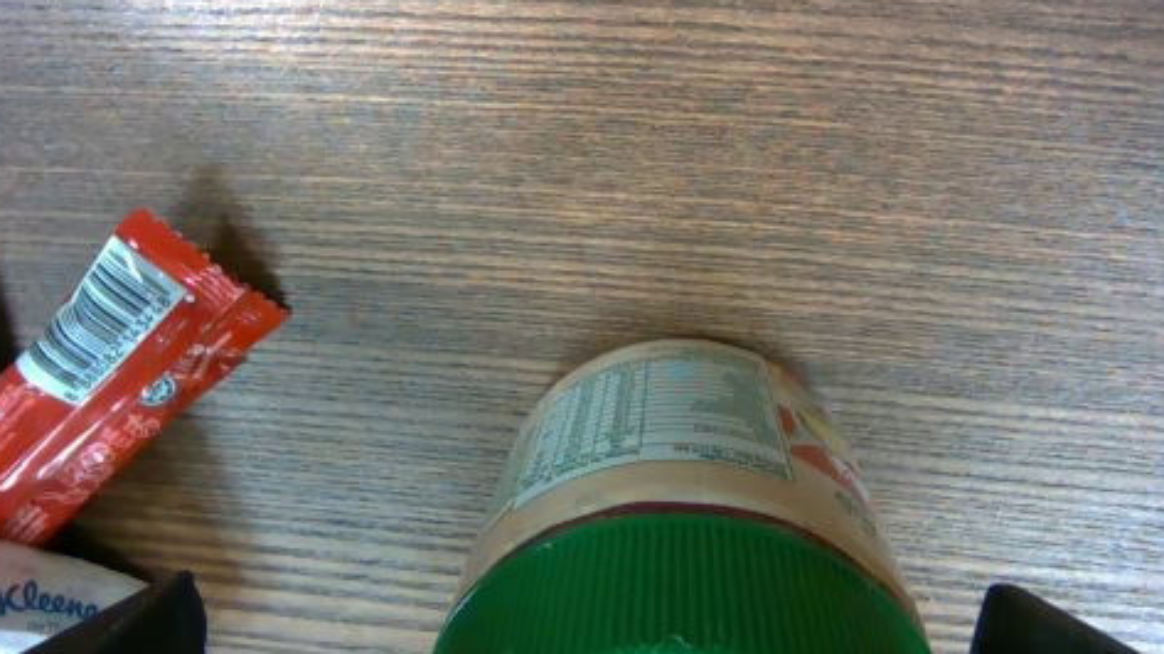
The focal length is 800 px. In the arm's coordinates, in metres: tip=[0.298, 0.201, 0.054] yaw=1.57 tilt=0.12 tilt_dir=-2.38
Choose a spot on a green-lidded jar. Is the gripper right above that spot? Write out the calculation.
Green-lidded jar: at (685, 630)
Where the gripper would land: (586, 623)
Offset right in the picture: about 0.011 m
Offset up in the picture: about 0.010 m
Picture right, in the arm's axes = (cos(yaw), sin(yaw)) = (cos(1.57), sin(1.57)) = (0.001, 1.000)
Picture up, in the arm's axes = (-sin(yaw), cos(yaw)) = (-1.000, 0.001)
Move = offset right * picture right + offset up * picture up = 0.011 * (0.001, 1.000) + 0.010 * (-1.000, 0.001) = (-0.010, 0.011) m
New position = tip + move = (0.298, 0.201) + (-0.010, 0.011) = (0.288, 0.212) m
Length of the move = sqrt((-0.010)^2 + 0.011^2) = 0.015 m
Lined up (within 0.02 m)? 0.015 < 0.02, so yes
